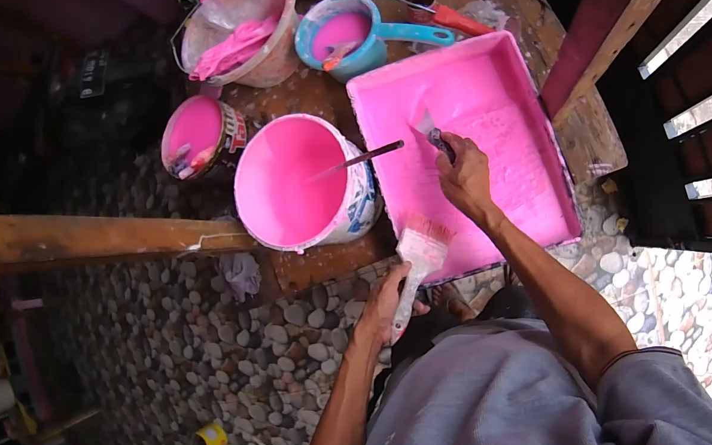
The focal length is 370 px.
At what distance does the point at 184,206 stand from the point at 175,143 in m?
1.313

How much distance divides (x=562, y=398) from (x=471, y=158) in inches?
11.96

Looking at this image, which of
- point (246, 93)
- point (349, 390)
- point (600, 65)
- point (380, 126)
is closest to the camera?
point (600, 65)

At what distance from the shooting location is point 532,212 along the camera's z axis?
0.519 m

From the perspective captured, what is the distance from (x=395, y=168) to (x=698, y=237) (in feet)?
2.673

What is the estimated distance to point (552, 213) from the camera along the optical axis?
506mm

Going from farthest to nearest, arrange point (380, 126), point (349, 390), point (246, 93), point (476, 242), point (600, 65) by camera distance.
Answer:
1. point (246, 93)
2. point (380, 126)
3. point (476, 242)
4. point (349, 390)
5. point (600, 65)

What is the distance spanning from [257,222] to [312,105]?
0.935 ft

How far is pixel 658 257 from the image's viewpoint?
1056 mm

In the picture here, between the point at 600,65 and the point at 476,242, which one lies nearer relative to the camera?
the point at 600,65

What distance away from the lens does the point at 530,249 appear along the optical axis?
37.2cm

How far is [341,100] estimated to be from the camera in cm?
66.2

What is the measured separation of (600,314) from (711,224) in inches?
26.19

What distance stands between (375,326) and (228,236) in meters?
0.277

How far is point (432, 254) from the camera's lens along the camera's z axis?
1.728 feet

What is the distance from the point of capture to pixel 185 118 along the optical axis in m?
0.618

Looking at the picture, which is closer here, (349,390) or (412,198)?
(349,390)

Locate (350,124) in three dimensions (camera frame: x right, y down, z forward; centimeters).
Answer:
(-1.5, -17.7, 65.6)

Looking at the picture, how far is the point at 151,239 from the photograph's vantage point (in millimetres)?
401

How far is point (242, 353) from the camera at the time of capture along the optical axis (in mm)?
1592

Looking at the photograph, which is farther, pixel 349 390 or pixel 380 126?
pixel 380 126

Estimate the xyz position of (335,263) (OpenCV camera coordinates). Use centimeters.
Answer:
(-3.7, 7.1, 65.3)

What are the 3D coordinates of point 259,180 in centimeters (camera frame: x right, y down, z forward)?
(-14.9, -6.5, 55.1)
